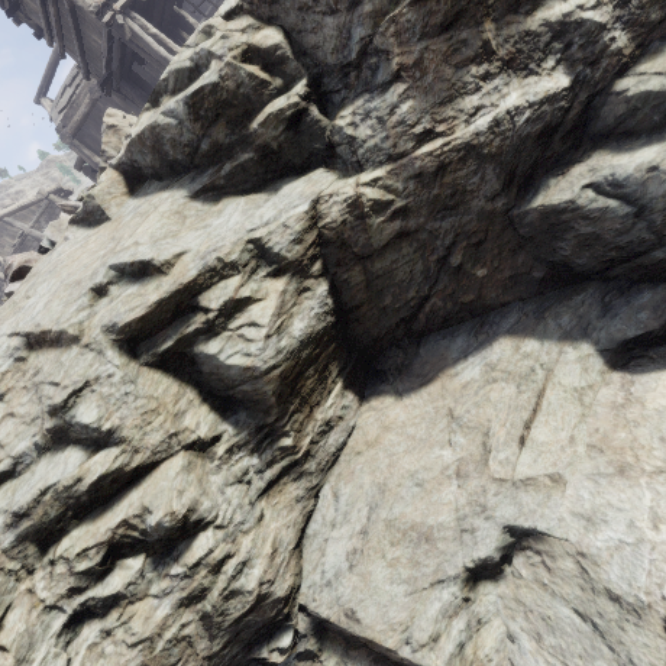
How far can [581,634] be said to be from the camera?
12.3 ft

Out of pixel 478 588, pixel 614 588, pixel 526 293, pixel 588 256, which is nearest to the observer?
pixel 614 588

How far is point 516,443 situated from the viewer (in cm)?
451

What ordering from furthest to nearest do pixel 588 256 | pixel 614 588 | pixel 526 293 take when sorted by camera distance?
1. pixel 526 293
2. pixel 588 256
3. pixel 614 588

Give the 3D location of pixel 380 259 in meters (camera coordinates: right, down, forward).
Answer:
(0.50, -0.79, 4.87)

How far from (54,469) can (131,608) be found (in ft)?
4.71

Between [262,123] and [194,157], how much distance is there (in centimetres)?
101

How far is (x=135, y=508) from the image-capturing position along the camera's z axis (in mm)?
4367

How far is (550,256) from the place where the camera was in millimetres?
4895

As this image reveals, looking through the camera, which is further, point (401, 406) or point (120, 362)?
point (401, 406)

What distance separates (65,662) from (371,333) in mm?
4171

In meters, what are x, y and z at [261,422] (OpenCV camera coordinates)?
(-0.72, 0.87, 4.73)

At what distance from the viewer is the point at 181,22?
46.5 ft

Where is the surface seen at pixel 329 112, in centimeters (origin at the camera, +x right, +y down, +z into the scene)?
(-4, -240, 480)

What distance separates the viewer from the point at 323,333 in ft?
16.1

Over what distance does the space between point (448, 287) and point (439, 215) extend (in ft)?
3.00

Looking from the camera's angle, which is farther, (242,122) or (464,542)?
(242,122)

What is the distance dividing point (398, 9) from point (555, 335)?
139 inches

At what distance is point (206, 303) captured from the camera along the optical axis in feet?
14.5

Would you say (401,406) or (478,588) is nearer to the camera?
(478,588)

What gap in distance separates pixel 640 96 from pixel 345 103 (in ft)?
8.79

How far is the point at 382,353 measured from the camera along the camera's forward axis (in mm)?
5711

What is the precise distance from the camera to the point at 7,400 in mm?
4695
